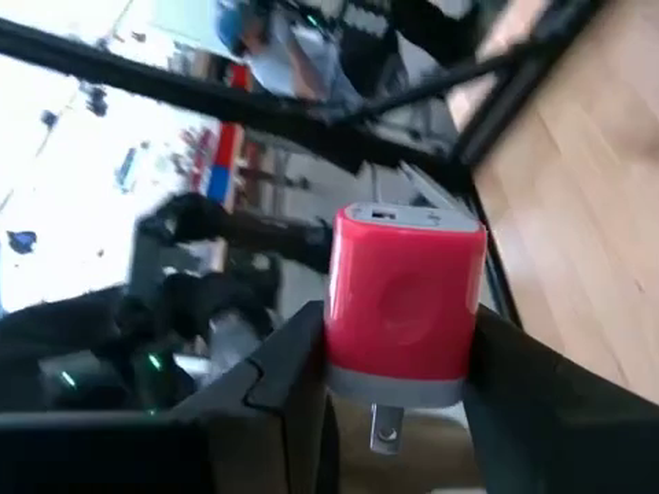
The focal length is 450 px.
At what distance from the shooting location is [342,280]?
0.262 feet

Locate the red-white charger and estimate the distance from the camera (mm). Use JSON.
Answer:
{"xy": [405, 305], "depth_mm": 80}

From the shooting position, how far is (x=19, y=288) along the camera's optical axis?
11.107 ft

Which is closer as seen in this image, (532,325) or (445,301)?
(445,301)

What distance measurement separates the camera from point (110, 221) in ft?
12.078

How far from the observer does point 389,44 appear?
1.867 m

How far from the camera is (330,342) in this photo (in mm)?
85

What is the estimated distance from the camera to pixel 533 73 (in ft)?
1.771

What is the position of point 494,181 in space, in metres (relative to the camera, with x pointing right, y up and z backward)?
(0.229, 0.090, -0.603)

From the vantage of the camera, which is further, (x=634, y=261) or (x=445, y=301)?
(x=634, y=261)

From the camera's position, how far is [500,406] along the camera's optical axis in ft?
0.243

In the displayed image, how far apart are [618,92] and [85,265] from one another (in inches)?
151.17

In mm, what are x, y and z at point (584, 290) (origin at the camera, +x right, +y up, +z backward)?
(251, -42, -424)

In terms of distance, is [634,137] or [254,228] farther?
[254,228]

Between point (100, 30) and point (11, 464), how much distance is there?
15.429 feet

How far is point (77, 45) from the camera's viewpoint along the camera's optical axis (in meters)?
0.537

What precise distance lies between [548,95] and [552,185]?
12.3cm

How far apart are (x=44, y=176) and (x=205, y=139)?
127.0 cm
